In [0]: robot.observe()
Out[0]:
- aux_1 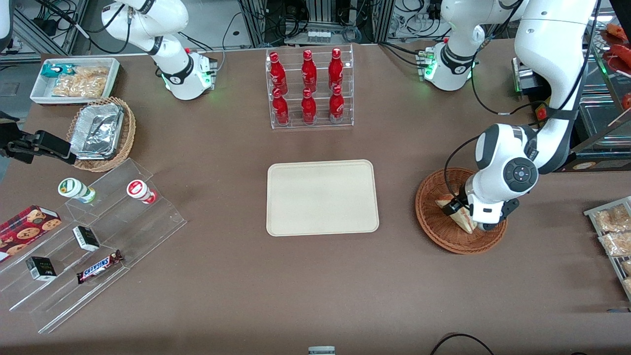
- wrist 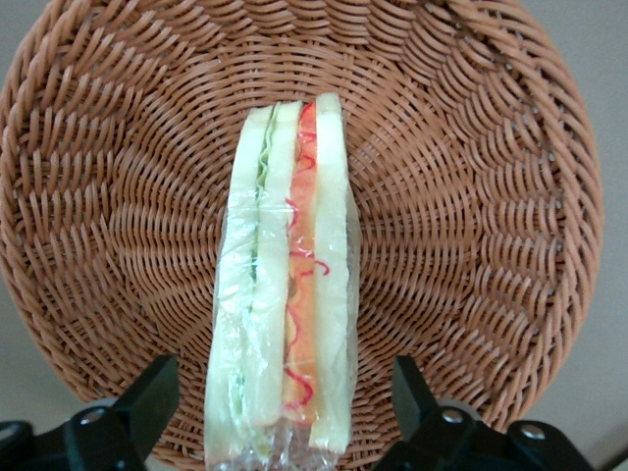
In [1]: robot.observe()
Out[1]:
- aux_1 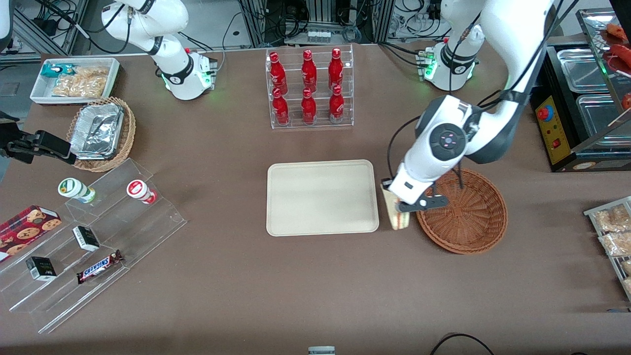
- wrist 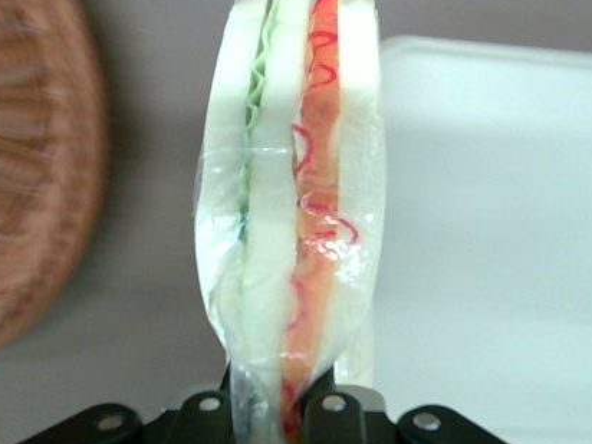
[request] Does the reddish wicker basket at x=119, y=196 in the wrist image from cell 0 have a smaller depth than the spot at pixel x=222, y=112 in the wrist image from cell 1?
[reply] No.
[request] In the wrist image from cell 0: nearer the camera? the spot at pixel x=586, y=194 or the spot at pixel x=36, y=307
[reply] The spot at pixel x=586, y=194.
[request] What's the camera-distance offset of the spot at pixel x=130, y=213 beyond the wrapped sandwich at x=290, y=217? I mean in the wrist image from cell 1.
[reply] 0.199 metres.
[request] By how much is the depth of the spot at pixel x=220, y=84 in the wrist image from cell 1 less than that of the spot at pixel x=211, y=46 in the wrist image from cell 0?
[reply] 0.053 metres.
